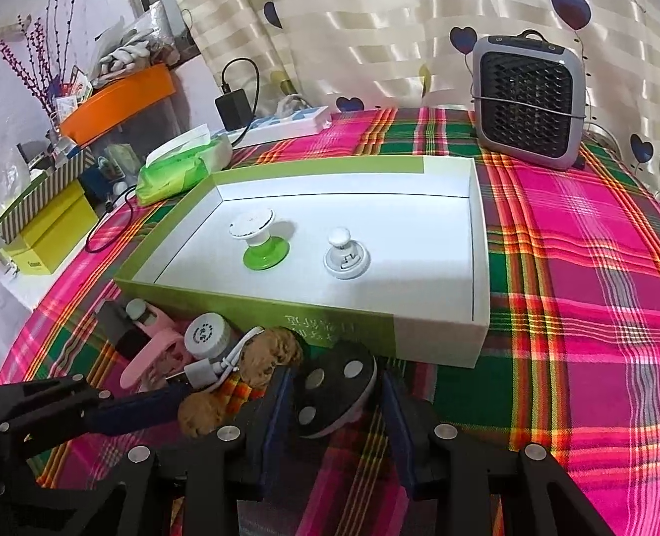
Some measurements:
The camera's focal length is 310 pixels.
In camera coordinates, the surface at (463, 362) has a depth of 12.3 centimetres.
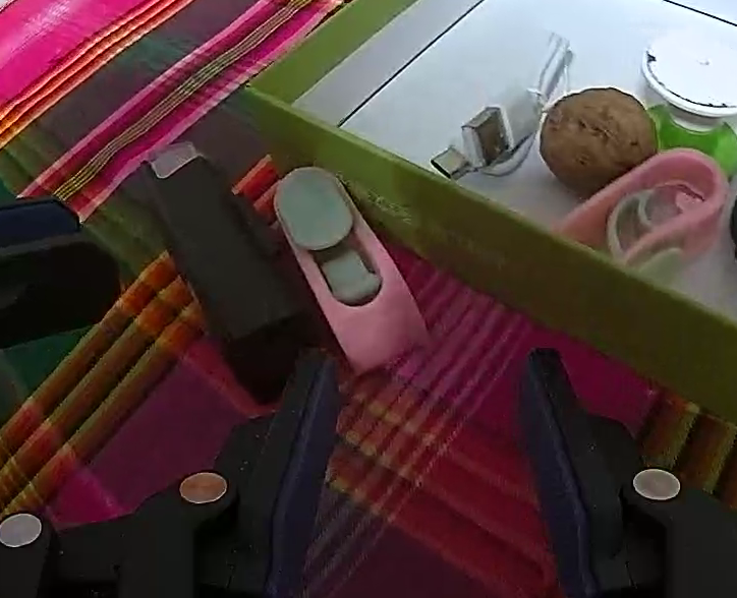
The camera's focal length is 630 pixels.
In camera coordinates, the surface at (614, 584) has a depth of 6.9 centimetres.
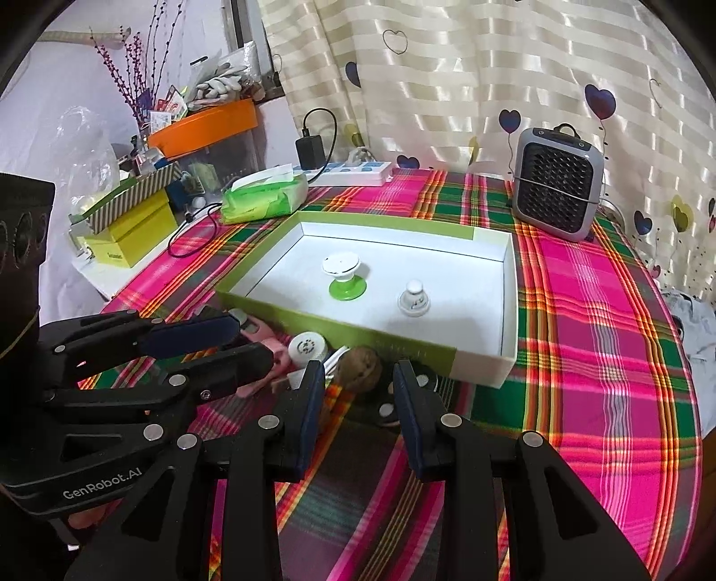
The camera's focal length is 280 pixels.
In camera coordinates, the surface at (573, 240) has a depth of 26.4 centimetres.
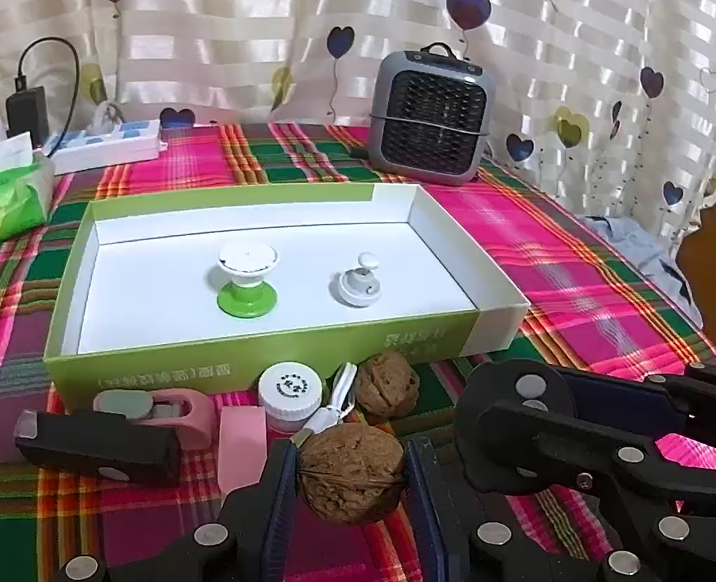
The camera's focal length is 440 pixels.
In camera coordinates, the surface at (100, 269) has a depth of 24.4 centimetres.
